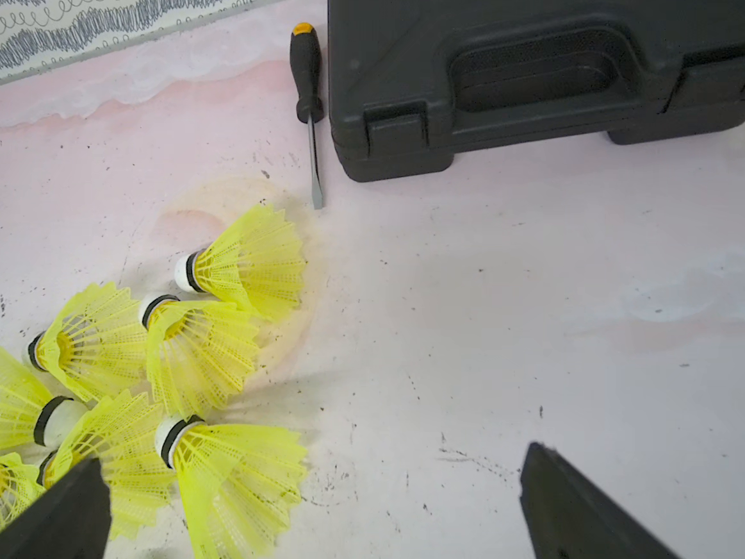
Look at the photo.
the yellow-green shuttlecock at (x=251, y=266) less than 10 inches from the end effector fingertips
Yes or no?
Yes
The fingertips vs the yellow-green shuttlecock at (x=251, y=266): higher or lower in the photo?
In the photo, the fingertips appear lower than the yellow-green shuttlecock at (x=251, y=266).
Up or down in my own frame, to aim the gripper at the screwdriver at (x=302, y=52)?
In the end effector's frame, pointing straight at the screwdriver at (x=302, y=52) requires the gripper to move up.
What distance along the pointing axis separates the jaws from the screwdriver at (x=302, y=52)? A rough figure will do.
Approximately 30 centimetres.
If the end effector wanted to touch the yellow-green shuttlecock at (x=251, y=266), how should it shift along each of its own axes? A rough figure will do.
Move 3 centimetres to the left, 3 centimetres down and 14 centimetres forward.
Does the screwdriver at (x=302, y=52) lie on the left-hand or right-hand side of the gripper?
It's left for the screwdriver at (x=302, y=52).
